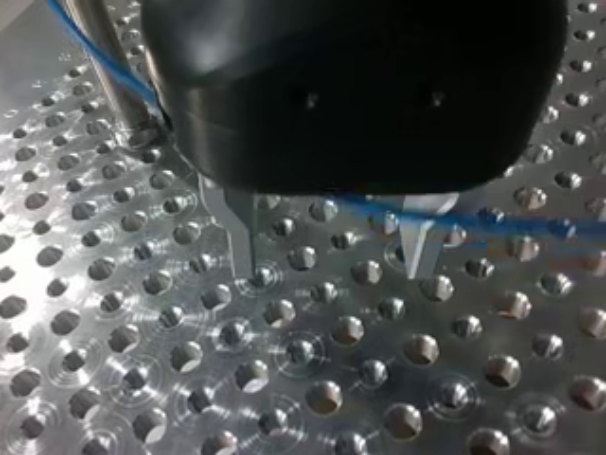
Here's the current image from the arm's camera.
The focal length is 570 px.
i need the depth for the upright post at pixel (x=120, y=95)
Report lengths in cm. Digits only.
20.2
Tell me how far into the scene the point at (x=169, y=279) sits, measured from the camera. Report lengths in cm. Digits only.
17.6
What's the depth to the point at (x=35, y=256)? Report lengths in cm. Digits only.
18.8
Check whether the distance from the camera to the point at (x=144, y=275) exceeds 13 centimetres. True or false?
true
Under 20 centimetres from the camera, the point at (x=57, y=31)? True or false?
false
